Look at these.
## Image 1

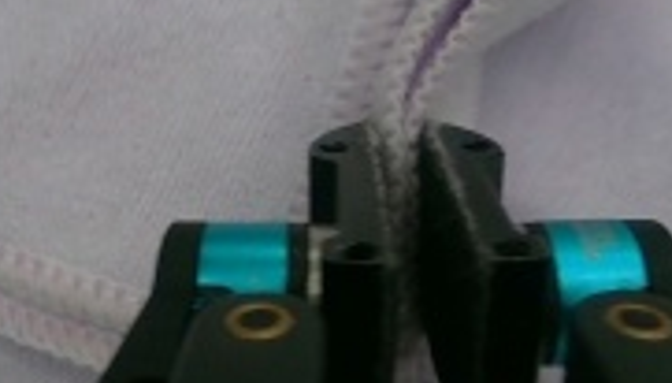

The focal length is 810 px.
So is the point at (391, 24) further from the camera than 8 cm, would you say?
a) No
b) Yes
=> b
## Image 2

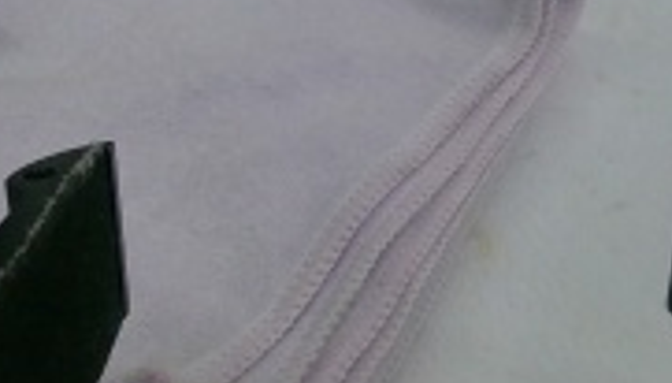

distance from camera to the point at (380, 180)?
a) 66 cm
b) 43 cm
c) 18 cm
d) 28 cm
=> c
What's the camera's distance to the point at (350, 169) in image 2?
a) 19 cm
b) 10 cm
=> a
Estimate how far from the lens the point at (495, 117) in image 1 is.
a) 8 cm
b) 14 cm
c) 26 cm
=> b
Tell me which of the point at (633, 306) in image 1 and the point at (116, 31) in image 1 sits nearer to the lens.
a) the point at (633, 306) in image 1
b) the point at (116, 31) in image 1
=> a
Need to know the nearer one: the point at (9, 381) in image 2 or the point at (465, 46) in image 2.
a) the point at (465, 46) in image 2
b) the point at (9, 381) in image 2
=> b
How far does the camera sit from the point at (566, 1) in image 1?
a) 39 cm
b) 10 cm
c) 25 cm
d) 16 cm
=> d
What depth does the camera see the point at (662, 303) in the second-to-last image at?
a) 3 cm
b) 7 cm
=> b
